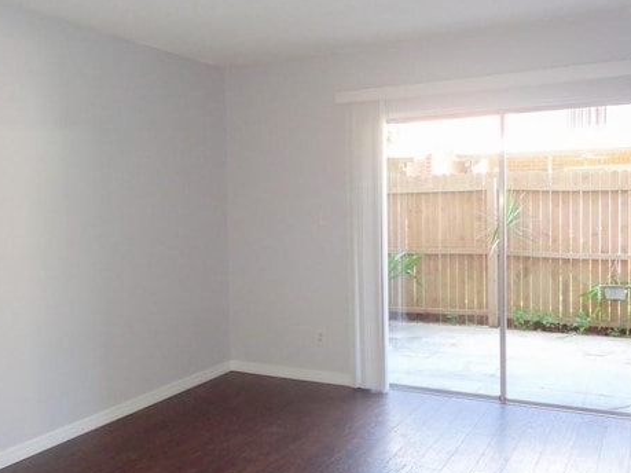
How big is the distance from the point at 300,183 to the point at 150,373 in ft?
5.80

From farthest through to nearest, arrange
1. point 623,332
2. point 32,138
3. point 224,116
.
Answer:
point 224,116, point 623,332, point 32,138

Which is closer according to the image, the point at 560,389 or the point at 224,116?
the point at 560,389

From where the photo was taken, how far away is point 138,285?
4194 millimetres

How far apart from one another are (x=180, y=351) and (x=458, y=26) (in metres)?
2.92

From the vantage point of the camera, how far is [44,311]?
11.5 feet

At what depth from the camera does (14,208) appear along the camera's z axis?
10.9ft

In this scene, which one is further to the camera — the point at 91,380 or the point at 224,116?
the point at 224,116

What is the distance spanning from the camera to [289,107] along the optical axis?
15.9ft

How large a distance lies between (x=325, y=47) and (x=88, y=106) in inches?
65.5

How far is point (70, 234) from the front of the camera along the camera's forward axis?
3674 millimetres

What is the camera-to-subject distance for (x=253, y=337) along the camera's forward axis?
509 centimetres

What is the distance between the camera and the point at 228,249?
16.8 feet

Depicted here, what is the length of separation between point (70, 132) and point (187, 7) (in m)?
1.01

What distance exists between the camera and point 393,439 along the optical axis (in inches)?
143

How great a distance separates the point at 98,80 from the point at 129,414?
84.2 inches

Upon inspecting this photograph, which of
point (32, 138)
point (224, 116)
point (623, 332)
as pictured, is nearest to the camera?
point (32, 138)

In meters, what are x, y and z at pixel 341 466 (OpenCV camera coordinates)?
(0.13, 1.18, 3.25)

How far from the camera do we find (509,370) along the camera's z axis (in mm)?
4399

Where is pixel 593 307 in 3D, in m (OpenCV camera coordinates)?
(1.84, 0.47, 4.28)

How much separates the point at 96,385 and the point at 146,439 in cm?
51

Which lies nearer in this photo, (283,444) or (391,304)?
(283,444)

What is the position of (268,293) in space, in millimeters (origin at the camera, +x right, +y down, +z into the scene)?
(-373, 453, 5011)
